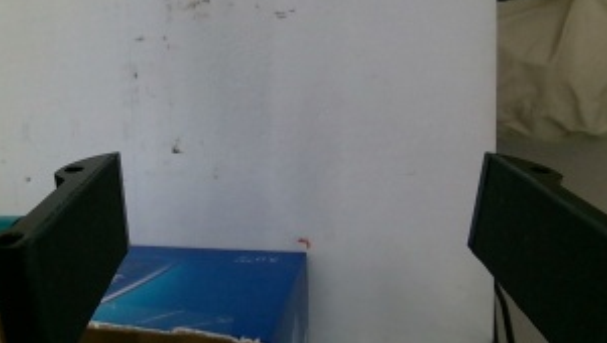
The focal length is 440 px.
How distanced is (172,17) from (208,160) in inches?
5.00

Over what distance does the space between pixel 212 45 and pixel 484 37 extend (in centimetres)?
21.3

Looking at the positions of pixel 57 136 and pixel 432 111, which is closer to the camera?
pixel 432 111

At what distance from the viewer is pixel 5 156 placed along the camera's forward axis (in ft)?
1.295

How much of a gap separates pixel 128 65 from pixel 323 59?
6.76 inches

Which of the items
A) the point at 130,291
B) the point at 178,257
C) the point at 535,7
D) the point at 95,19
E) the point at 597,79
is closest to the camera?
the point at 130,291

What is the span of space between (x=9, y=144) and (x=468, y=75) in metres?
0.412

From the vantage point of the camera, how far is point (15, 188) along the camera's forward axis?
396mm

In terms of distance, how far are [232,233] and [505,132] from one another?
0.326 m

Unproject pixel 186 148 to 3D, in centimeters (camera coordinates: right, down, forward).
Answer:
(-10.2, -2.0, 37.2)

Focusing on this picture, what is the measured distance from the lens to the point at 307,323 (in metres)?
0.362

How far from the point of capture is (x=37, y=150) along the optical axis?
390 mm

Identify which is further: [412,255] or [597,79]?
[597,79]

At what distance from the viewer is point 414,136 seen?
1.149 ft

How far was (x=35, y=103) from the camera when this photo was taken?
38.6 cm

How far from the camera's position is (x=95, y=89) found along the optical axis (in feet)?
1.240

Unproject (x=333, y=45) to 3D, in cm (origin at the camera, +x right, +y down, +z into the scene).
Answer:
(2.3, -10.1, 35.2)

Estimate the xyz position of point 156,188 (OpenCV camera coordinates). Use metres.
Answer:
(-0.131, 0.015, 0.378)

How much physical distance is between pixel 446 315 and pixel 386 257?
0.065 metres

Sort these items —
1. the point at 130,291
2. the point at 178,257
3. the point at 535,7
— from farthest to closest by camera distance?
the point at 535,7
the point at 178,257
the point at 130,291

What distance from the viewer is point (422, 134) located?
0.350 metres

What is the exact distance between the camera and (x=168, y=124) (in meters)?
0.372
